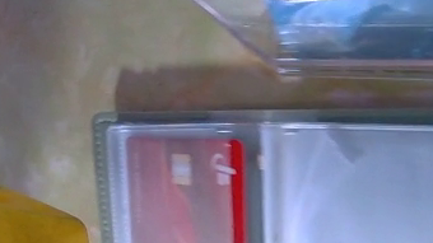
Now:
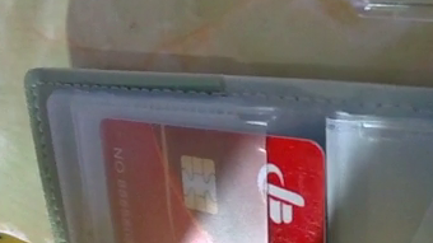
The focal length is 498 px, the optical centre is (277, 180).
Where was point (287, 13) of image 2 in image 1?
[245, 75]
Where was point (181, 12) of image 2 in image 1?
[190, 76]
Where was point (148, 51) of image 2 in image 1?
[170, 99]
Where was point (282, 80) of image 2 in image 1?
[243, 110]
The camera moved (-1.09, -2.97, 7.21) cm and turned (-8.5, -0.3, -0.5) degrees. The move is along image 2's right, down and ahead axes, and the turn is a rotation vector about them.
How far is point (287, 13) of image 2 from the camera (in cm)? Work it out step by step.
In image 1: (245, 75)
Lens distortion: small
Corrected for the turn = (245, 75) rotated by (8.5, 0.3, 0.5) degrees = (248, -5)
Disparity in x = 248 - 287 = -39 px
Pixels from centre = 248 - 277 = -29 px
Depth = (focal length * move right - pixels from centre * move ahead) / disparity = (498 * (-1.09) - (-29) * 7.21) / (-39) = (-542.82 - (-209.09)) / (-39) = -333.73 / (-39) = 8.6 cm
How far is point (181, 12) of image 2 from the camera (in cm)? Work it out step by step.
In image 1: (190, 76)
Lens distortion: small
Corrected for the turn = (190, 76) rotated by (8.5, 0.3, 0.5) degrees = (190, -5)
Disparity in y = -5 - 12 = -17 px
Pixels from centre = -5 - 180 = -185 px
Depth = (focal length * move down - pixels from centre * move ahead) / disparity = (498 * (-2.97) - (-185) * 7.21) / (-17) = (-1479.06 - (-1333.85)) / (-17) = -145.21 / (-17) = 8.5 cm
